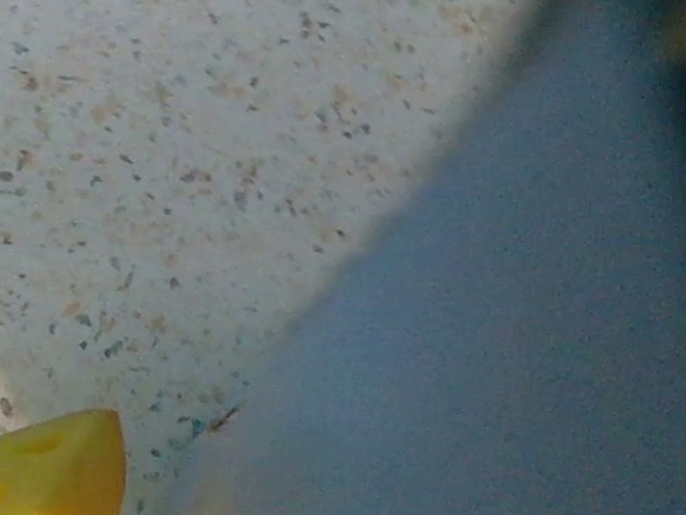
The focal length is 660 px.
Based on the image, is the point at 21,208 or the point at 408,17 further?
the point at 408,17

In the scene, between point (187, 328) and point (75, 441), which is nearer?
point (75, 441)

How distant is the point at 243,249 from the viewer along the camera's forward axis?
13.8 cm

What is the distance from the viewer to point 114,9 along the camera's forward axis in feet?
0.451

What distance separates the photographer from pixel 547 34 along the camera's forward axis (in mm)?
168

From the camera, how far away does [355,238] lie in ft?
0.478

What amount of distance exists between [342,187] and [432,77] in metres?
0.036

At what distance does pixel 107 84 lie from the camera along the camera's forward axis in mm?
135

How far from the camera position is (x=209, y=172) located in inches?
5.46

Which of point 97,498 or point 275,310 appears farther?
point 275,310

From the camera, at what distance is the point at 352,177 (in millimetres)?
148

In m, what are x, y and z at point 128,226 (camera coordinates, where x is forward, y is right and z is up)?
(0.132, -0.044, 0.006)

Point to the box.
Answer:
[494,361]

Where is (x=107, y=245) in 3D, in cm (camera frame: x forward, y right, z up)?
(13.1, -4.8, 0.2)

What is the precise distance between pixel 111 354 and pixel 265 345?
0.031 m

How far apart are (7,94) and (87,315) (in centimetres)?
4.9

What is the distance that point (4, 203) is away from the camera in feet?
0.413

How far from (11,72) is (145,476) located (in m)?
0.087
